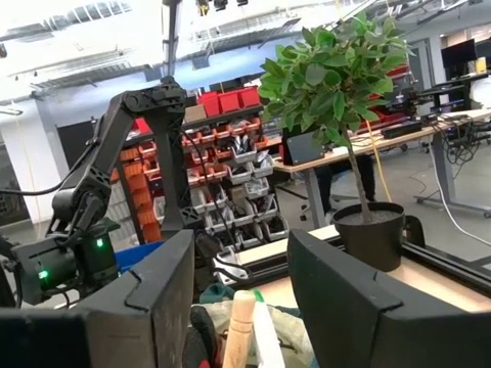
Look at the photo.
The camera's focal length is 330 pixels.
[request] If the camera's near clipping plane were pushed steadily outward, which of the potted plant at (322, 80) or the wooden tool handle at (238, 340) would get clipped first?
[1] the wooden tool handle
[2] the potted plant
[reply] [1]
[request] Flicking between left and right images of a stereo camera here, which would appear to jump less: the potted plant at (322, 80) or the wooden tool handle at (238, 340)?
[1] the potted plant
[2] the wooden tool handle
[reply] [1]
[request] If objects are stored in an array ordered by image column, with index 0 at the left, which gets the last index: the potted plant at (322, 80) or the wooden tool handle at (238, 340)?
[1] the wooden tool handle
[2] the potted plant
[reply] [2]
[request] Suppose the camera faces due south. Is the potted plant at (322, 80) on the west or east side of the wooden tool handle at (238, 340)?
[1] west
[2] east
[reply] [1]
